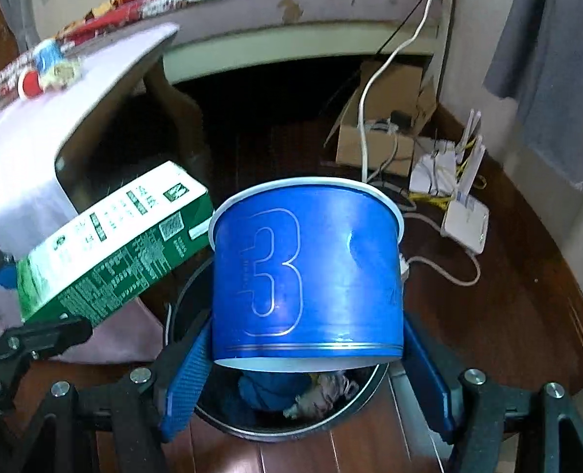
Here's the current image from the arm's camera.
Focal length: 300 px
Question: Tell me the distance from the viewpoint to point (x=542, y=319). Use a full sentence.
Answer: From the viewpoint of this photo, point (x=542, y=319) is 0.466 meters away.

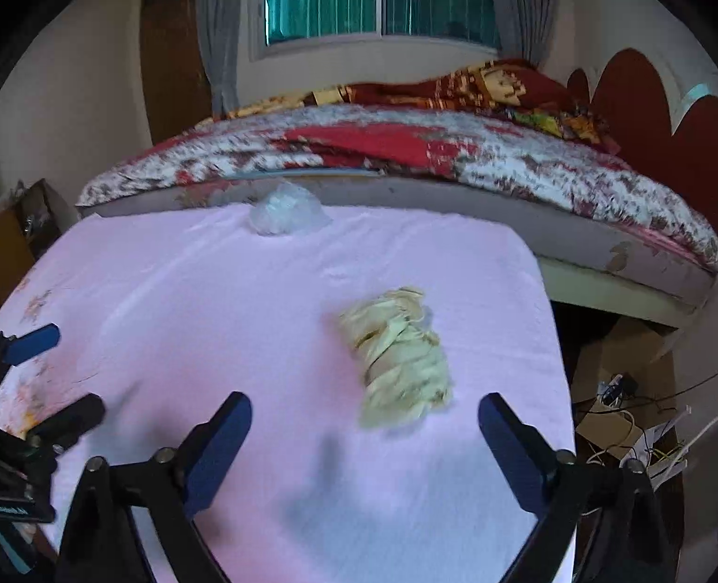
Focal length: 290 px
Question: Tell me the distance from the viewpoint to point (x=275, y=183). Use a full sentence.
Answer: From the viewpoint of this photo, point (x=275, y=183) is 0.459 meters away.

